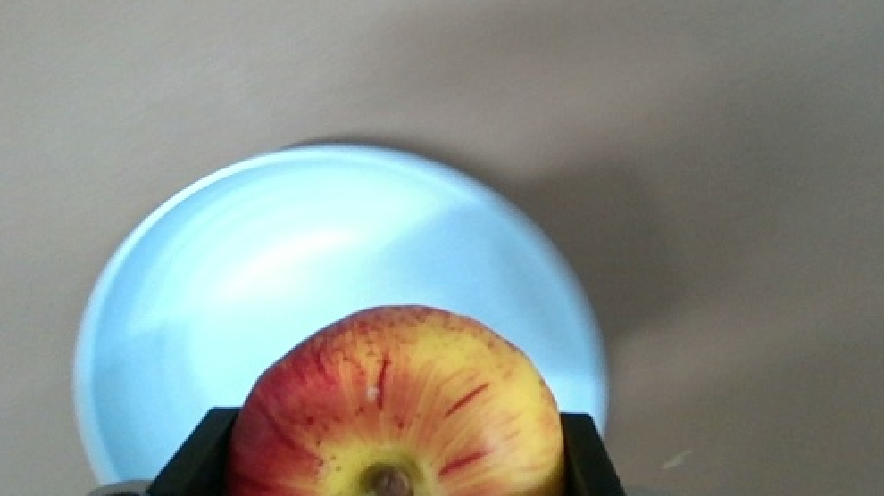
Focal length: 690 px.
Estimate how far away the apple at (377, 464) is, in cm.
13.1
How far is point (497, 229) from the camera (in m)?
0.257
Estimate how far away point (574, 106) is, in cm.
26.3
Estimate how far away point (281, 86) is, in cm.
26.4
